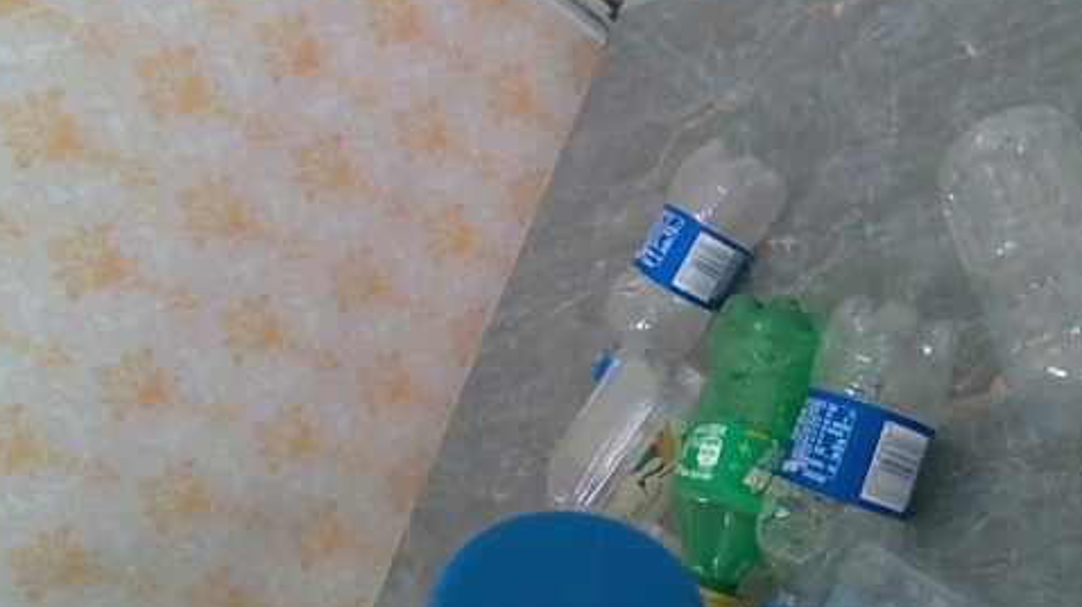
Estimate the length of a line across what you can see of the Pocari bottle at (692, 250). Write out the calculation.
Physical size ≈ 5.4 cm
Endpoints: (653, 229), (736, 275)
Size in the image = √((736 - 653)² + (275 - 229)²) = 95 px
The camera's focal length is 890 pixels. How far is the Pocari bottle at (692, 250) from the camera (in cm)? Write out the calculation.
Depth = focal length · physical size / size in the image = 890 · 5.4 / 95 = 50.6 cm
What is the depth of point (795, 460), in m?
0.374
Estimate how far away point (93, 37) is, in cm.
61.1
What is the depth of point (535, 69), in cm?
81.4
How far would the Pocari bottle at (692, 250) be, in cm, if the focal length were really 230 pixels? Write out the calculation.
Depth = focal length · physical size / size in the image = 230 · 5.4 / 95 = 13.1 cm
